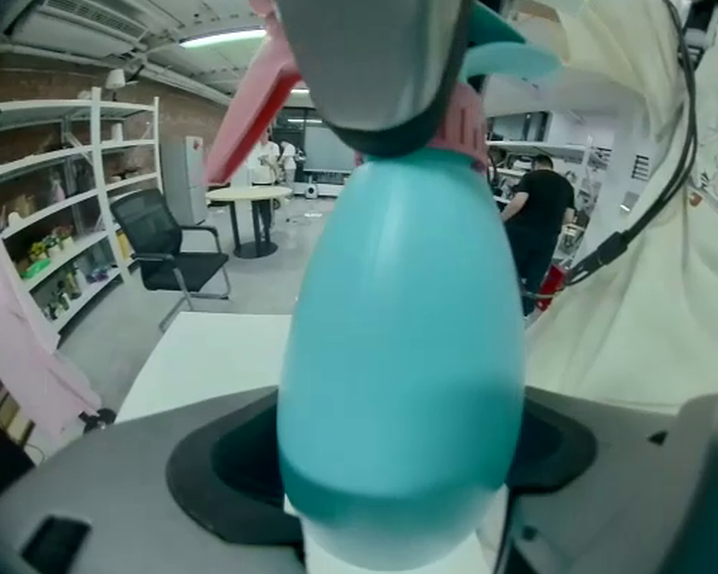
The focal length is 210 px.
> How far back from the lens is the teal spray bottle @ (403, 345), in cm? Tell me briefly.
Maybe 5.1 cm.
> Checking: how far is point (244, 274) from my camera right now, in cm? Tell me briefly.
Around 233.5 cm.
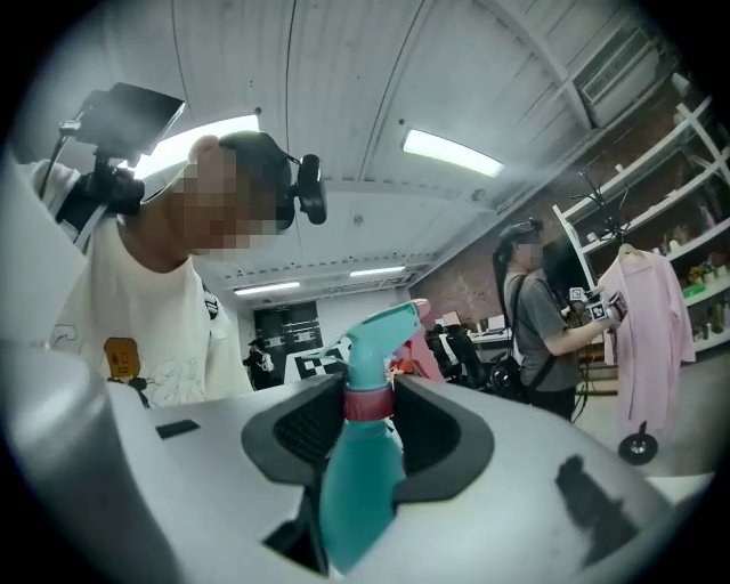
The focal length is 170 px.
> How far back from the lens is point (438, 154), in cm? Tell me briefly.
Maybe 127.9 cm.
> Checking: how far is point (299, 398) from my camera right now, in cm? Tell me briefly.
Around 6.3 cm.
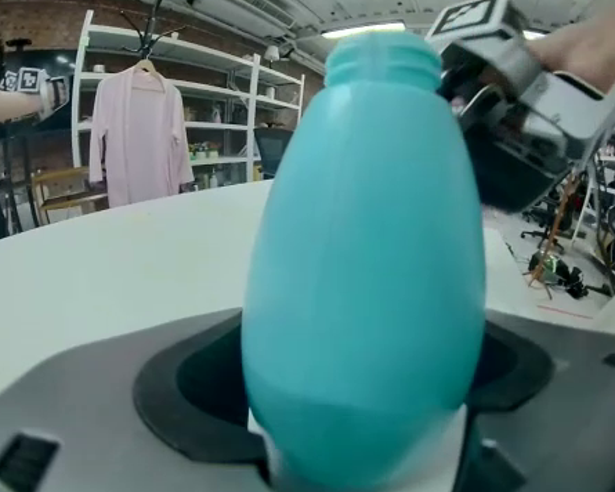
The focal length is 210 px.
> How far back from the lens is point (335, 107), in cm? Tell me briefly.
Maybe 6.0 cm.
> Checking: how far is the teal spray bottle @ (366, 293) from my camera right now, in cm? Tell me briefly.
Around 5.2 cm.
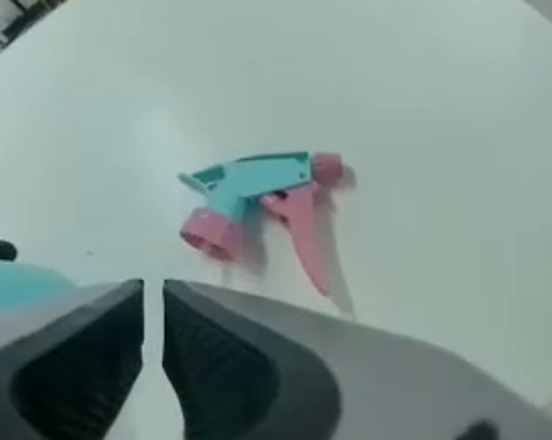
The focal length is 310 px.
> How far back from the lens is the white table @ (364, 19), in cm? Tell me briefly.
Maybe 19.4 cm.
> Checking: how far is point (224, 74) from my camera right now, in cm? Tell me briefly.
Around 20.4 cm.
